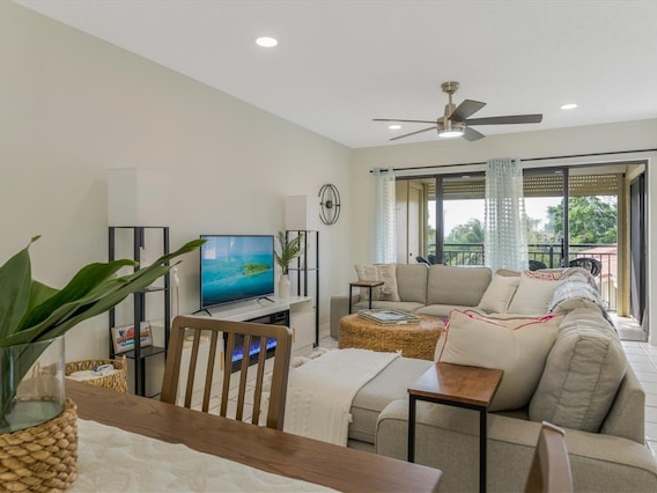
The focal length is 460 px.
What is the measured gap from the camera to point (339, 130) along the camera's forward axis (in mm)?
5757

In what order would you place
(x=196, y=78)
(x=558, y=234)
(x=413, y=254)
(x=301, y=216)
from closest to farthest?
(x=196, y=78) → (x=301, y=216) → (x=558, y=234) → (x=413, y=254)

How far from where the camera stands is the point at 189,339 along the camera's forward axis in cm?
358

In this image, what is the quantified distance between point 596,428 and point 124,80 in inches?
139

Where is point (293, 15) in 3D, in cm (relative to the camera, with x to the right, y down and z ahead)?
(-22, -142, 281)

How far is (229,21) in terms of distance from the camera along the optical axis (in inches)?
114

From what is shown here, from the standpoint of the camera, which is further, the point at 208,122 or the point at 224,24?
the point at 208,122

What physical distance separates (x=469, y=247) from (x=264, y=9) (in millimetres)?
4673

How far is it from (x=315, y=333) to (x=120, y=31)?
348 centimetres

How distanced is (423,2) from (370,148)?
4.19 meters

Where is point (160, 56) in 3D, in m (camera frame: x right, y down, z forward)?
(-1.27, -1.44, 3.45)

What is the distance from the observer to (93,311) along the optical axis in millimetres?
752

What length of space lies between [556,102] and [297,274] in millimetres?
3326

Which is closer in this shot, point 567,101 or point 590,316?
point 590,316

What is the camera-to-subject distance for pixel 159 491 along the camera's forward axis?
0.84 meters

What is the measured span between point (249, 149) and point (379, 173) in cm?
257

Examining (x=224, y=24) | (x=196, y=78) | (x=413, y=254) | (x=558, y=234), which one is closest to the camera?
(x=224, y=24)

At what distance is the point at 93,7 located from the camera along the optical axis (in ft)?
8.91

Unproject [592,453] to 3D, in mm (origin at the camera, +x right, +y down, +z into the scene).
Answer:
(886, 692, 1526)

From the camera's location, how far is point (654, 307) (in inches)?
207

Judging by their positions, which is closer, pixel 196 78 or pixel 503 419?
pixel 503 419

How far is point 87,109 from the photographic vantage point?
3078mm

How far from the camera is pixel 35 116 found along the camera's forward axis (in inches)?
109
